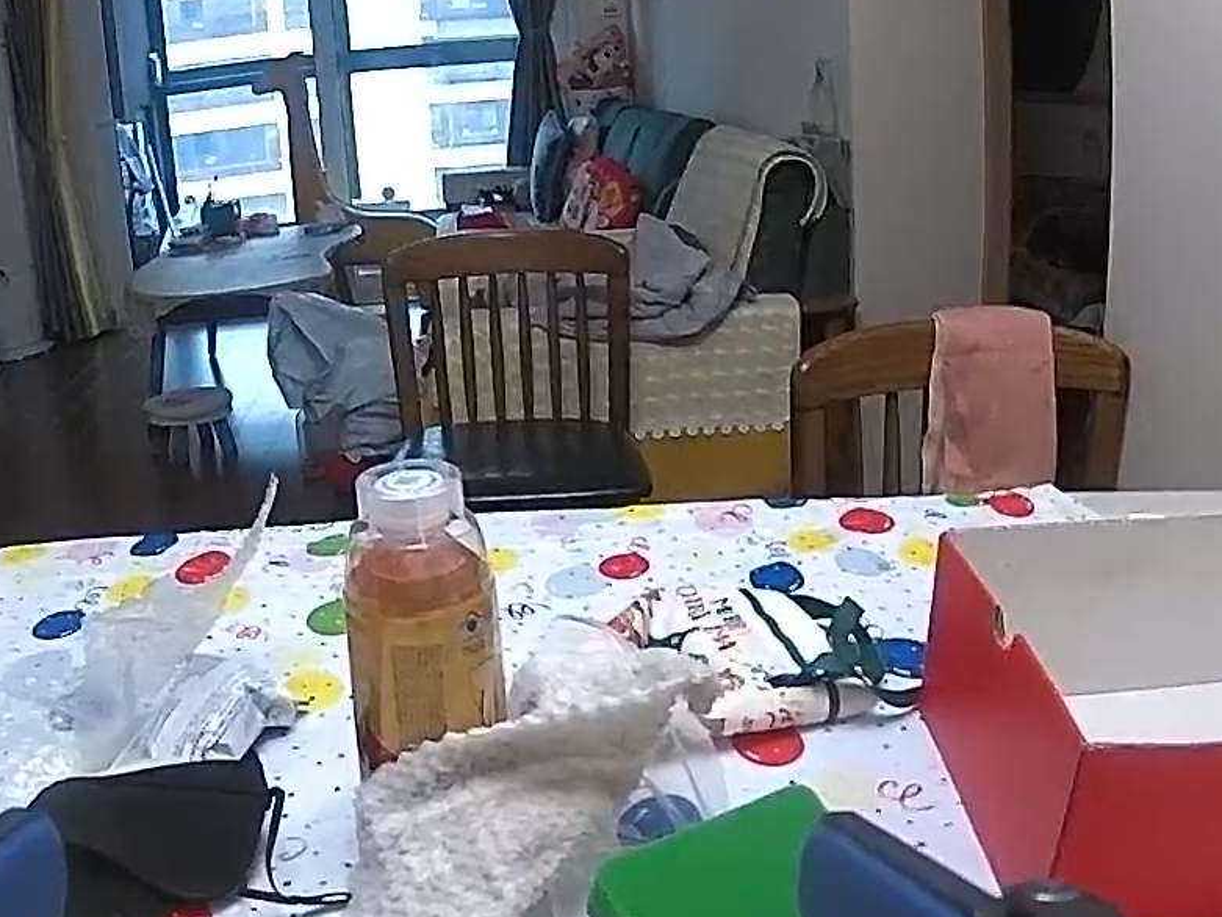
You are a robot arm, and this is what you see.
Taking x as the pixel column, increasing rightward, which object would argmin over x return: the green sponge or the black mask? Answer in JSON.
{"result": "the black mask"}
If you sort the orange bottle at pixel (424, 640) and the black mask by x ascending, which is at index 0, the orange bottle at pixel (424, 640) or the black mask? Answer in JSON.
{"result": "the black mask"}
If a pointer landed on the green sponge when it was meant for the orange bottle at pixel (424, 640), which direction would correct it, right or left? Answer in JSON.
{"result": "left"}
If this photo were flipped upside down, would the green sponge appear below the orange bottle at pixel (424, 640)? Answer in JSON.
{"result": "no"}
